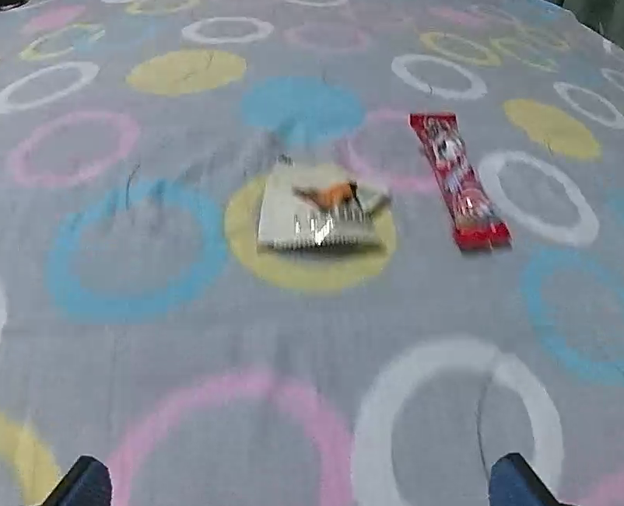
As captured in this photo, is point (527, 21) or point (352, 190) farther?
point (527, 21)

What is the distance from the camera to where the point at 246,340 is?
0.211 m

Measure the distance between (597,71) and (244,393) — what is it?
735 mm

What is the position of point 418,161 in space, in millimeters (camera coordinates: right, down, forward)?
(77, -68, 339)

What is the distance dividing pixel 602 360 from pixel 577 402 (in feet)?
0.129

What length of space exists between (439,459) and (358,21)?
555 millimetres

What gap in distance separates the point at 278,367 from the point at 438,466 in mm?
81

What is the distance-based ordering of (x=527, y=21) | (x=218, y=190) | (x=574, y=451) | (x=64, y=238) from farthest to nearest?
(x=527, y=21)
(x=218, y=190)
(x=64, y=238)
(x=574, y=451)

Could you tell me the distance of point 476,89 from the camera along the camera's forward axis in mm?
457

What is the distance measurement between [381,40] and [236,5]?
0.212m

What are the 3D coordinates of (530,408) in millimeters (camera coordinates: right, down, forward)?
(104, 70, 199)

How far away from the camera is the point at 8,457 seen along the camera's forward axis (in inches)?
6.04

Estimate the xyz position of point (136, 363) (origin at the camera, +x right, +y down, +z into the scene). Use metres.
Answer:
(-0.077, 0.047, 0.195)

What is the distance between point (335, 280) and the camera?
0.245 metres

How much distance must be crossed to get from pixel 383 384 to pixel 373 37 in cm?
45.5

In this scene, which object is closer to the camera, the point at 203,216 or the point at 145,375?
the point at 145,375

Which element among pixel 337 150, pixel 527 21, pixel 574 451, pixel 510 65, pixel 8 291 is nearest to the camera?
pixel 574 451

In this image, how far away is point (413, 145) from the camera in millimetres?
354

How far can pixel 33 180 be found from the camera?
27.9 cm

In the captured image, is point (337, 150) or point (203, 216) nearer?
point (203, 216)

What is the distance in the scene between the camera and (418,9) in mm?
670

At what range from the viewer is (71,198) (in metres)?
0.269

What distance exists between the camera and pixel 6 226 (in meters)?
0.247
